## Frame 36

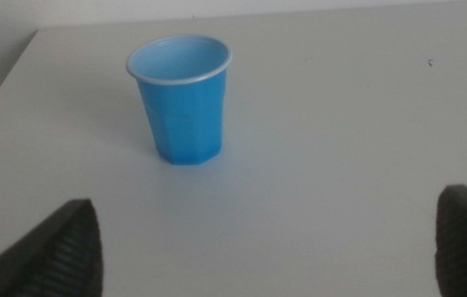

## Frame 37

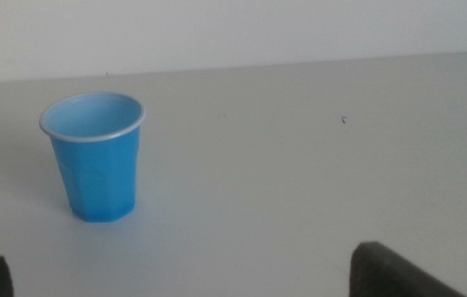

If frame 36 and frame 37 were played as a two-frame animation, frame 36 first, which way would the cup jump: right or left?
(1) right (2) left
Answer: 2
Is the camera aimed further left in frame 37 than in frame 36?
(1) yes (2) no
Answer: 2
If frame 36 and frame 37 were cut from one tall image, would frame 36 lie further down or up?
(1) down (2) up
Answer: 1
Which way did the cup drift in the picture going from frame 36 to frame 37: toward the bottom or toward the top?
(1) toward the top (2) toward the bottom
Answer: 2
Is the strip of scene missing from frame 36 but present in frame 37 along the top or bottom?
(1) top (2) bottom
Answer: 1
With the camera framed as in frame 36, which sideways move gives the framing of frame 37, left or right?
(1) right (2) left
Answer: 1
